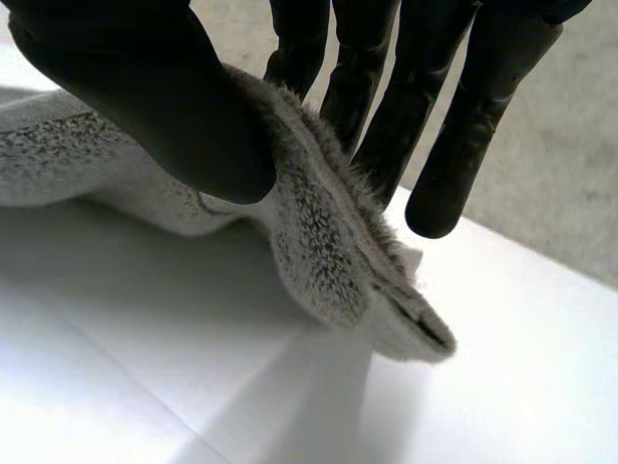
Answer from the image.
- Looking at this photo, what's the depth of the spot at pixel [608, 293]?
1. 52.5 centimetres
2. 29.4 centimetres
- 1.
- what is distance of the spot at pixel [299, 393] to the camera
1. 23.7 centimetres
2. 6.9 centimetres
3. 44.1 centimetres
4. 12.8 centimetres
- 1.
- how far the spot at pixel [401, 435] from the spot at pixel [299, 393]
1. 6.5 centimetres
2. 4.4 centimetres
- 1.
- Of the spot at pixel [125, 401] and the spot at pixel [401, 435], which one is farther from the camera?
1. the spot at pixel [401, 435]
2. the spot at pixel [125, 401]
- 1.
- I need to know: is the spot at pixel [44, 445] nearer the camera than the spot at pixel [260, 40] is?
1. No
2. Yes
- 2.
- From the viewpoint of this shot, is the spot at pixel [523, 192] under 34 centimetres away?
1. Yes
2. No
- 2.
